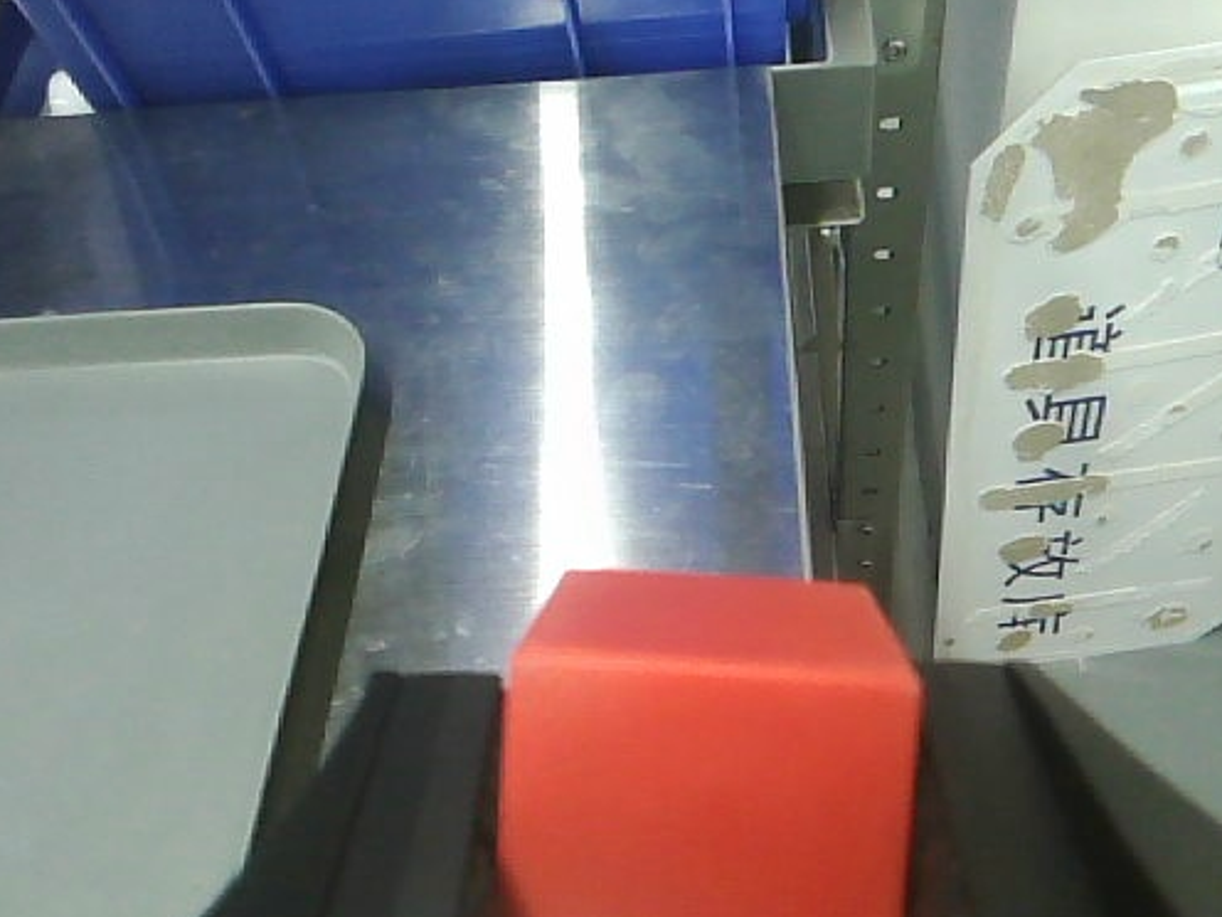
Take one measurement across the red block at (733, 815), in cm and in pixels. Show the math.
Physical size ~ 3.1 cm
Edges: (500, 804), (909, 825)
Apparent size = sqrt((909 - 500)**2 + (825 - 804)**2) = 410 px
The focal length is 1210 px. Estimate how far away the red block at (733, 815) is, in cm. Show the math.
Distance from the camera = focal length * physical size / apparent size = 1210 * 3.1 / 410 = 9.1 cm
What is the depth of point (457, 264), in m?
0.440
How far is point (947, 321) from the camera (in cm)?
89.3
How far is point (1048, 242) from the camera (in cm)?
82.0
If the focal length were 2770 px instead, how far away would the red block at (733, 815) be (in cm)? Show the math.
Distance from the camera = focal length * physical size / apparent size = 2770 * 3.1 / 410 = 20.9 cm
